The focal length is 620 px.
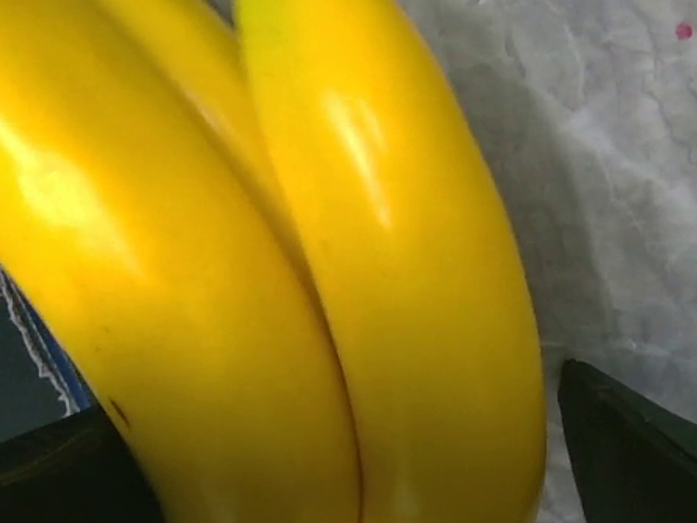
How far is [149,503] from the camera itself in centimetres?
11.5

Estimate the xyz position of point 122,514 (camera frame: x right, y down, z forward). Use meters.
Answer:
(-0.039, 0.043, 0.107)

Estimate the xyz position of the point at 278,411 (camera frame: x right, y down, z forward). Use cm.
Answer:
(-1.1, 2.4, 9.7)

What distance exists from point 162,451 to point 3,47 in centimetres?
6.3

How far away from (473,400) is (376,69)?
54 mm

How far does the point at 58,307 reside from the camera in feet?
0.309

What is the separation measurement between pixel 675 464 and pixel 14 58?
10.9cm

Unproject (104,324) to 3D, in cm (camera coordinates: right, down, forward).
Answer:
(-3.5, 0.9, 9.2)

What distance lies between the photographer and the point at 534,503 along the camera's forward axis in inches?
4.38

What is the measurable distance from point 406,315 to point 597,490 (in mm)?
59

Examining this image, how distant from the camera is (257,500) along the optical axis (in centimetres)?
10.0

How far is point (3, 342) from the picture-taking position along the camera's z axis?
0.647 feet

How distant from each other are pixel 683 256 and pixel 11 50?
0.417ft

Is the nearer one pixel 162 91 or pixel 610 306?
pixel 162 91

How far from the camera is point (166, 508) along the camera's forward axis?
0.345ft

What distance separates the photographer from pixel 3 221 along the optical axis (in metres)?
0.093

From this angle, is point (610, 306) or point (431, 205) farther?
point (610, 306)

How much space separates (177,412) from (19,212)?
0.119ft

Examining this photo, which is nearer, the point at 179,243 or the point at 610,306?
the point at 179,243

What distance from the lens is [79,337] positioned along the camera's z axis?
0.311ft

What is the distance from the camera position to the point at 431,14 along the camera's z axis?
12.8 cm
